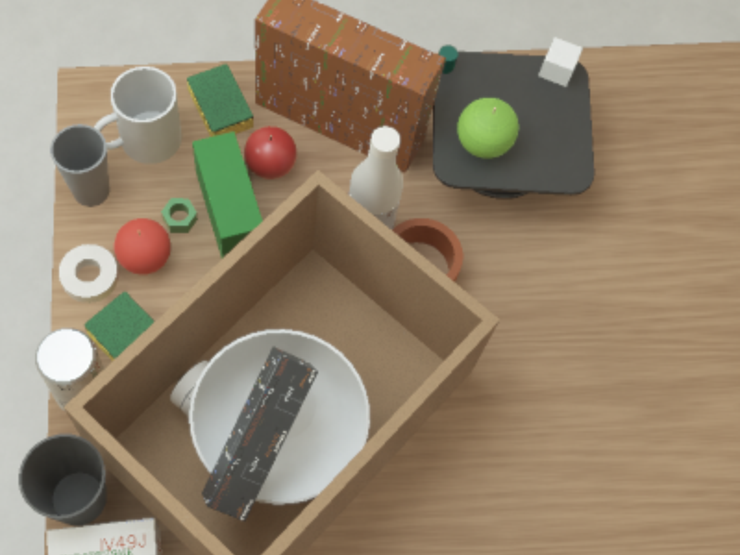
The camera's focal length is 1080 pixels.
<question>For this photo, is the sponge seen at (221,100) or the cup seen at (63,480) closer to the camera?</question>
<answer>The cup</answer>
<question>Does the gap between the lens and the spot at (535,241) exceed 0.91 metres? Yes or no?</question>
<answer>Yes</answer>
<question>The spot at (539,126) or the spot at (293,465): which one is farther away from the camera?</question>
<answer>The spot at (539,126)</answer>
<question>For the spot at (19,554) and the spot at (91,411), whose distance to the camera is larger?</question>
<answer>The spot at (19,554)</answer>
